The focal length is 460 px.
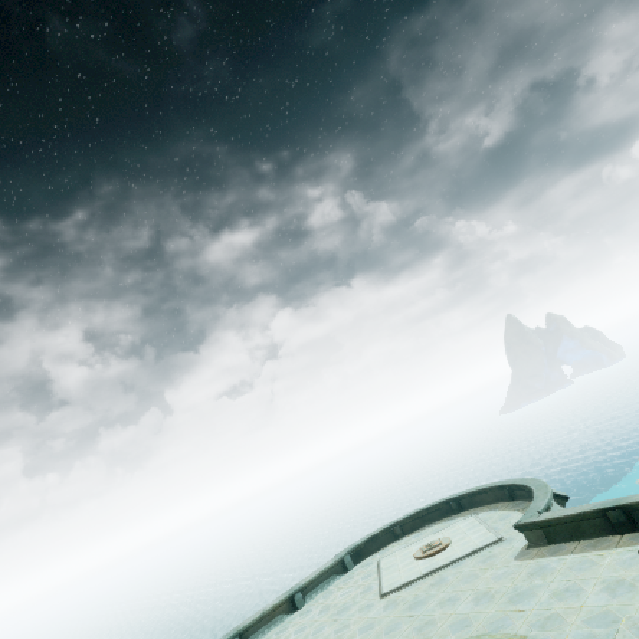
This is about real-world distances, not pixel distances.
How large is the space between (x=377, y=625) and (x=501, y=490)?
11.1m

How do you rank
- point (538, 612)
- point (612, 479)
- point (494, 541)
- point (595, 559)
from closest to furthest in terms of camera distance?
point (538, 612)
point (595, 559)
point (494, 541)
point (612, 479)

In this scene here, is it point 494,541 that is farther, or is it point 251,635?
point 251,635

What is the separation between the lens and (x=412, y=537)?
90.2ft

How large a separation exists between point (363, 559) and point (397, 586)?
7524 mm

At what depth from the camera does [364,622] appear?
1879 centimetres

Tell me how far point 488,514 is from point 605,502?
9.27 metres

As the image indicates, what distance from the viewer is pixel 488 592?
53.9 feet

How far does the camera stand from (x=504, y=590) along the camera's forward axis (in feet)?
52.5

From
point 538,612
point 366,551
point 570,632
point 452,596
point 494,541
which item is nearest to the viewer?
point 570,632

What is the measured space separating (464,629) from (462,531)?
31.1ft

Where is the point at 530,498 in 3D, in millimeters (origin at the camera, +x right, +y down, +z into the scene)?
(10329, 8655, 23907)

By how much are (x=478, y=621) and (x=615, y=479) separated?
80.5m

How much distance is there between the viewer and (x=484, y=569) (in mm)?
18446

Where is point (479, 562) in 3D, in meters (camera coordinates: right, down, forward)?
(6.28, 9.41, 19.33)

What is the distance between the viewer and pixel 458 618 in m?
15.6

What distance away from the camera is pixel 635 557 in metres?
14.2

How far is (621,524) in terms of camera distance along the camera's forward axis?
15.9m

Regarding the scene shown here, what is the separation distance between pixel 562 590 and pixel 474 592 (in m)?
3.46

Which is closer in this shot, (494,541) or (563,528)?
(563,528)

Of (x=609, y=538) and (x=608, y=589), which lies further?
(x=609, y=538)

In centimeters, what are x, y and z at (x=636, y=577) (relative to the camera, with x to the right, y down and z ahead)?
(841, 677, 1319)

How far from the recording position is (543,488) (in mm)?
21457
